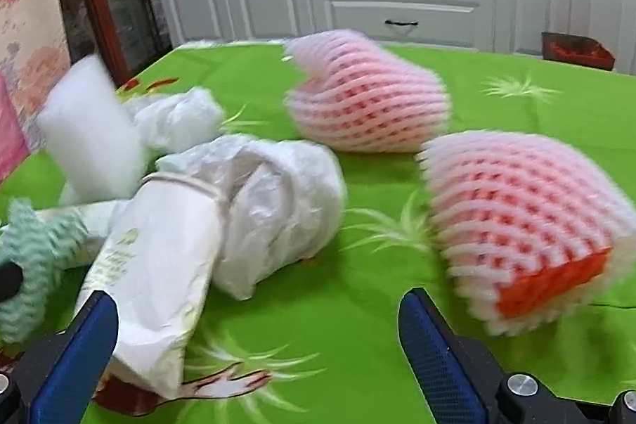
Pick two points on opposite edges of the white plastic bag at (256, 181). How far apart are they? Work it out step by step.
Physical size ≈ 6.6 cm
Edge pixels: (233, 135), (295, 260)
Apparent size = √((295 - 233)² + (260 - 135)²) = 140 px
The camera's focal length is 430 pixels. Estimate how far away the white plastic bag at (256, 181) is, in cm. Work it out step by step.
Distance from the camera = focal length × physical size / apparent size = 430 × 6.6 / 140 = 20.3 cm
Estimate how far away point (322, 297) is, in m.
0.20
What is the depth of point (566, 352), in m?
0.14
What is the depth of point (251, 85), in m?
0.40
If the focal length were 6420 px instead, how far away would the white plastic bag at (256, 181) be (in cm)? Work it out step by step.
Distance from the camera = focal length × physical size / apparent size = 6420 × 6.6 / 140 = 302.7 cm
